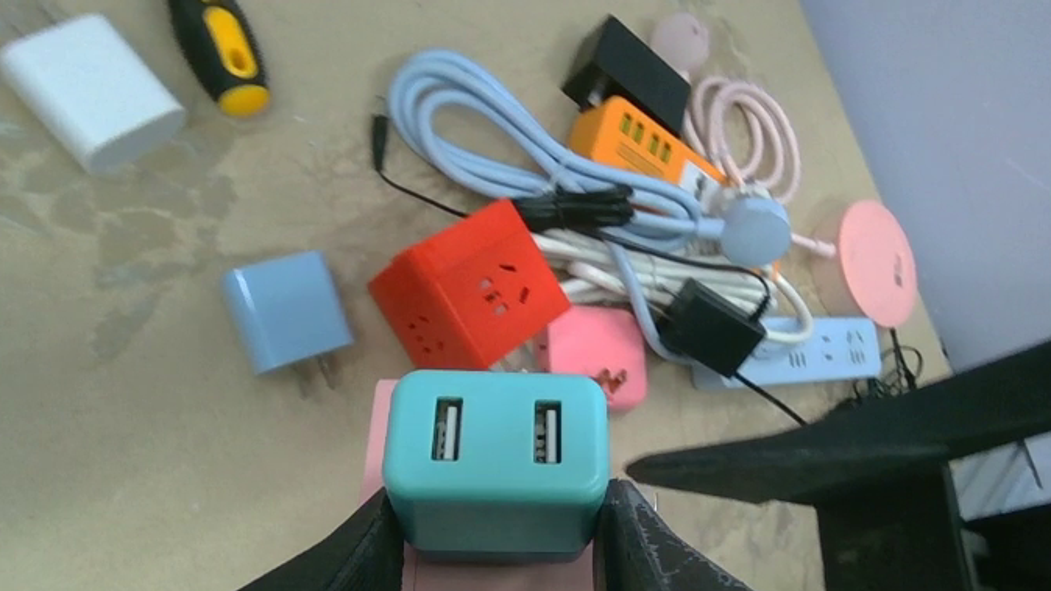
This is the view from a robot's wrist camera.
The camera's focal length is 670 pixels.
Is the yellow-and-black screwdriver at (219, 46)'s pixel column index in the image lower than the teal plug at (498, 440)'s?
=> yes
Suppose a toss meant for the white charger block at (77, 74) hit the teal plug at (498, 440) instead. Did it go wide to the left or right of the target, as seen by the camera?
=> right
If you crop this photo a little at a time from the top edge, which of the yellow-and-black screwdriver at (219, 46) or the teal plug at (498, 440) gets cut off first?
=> the yellow-and-black screwdriver
